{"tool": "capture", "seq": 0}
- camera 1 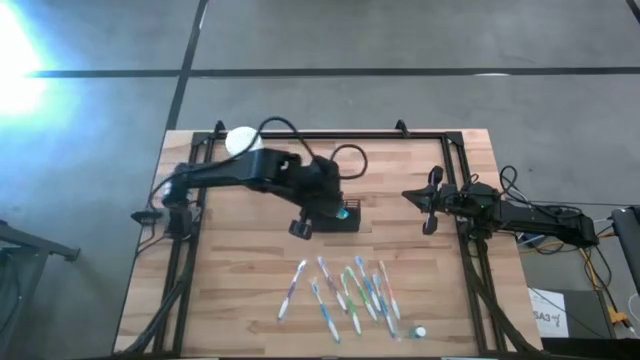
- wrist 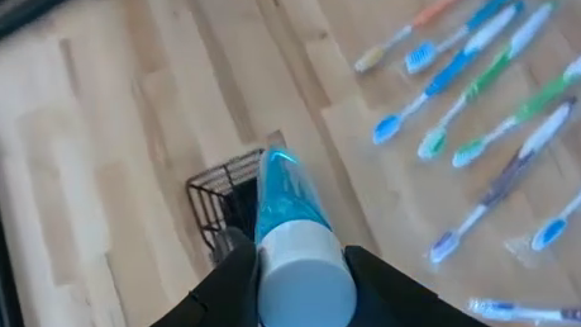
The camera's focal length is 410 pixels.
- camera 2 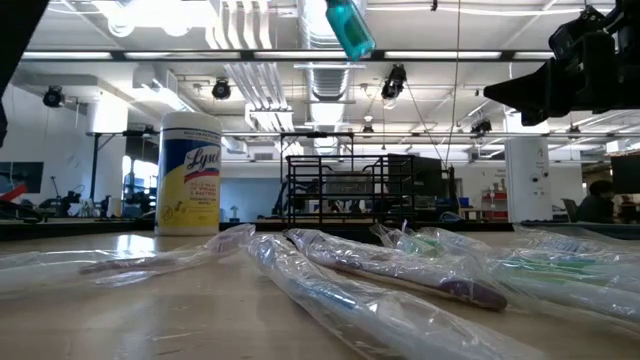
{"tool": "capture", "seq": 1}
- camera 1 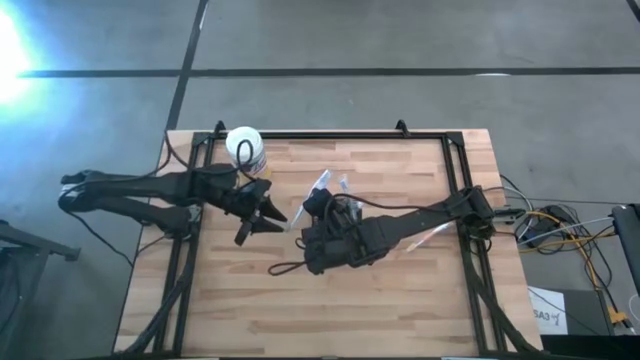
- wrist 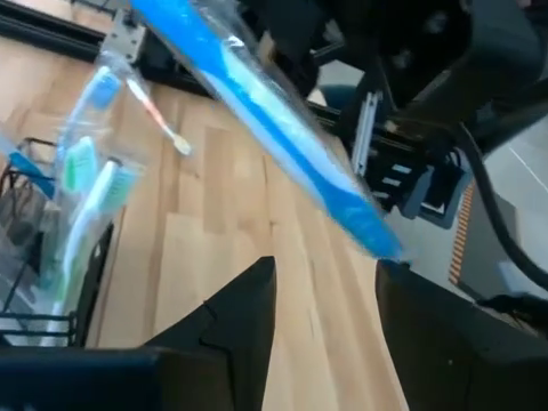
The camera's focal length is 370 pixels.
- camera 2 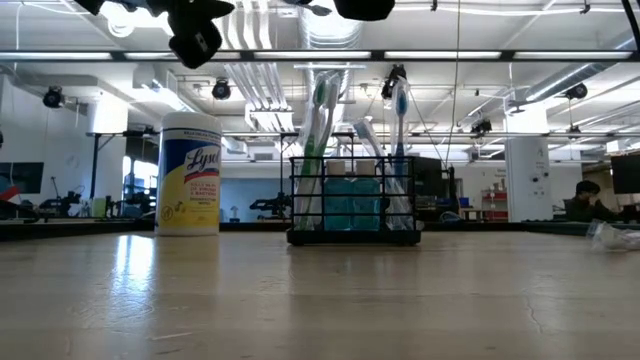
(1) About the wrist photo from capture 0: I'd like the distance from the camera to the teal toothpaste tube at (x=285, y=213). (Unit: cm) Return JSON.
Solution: {"answer_cm": 11.6}
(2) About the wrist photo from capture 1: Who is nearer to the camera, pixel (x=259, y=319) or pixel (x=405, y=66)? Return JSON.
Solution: {"answer": "pixel (x=259, y=319)"}
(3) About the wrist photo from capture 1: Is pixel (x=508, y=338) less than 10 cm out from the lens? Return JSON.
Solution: {"answer": true}
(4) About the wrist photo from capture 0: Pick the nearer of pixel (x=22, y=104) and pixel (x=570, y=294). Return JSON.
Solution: {"answer": "pixel (x=570, y=294)"}
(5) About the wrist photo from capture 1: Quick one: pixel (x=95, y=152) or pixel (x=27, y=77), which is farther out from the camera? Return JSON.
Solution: {"answer": "pixel (x=27, y=77)"}
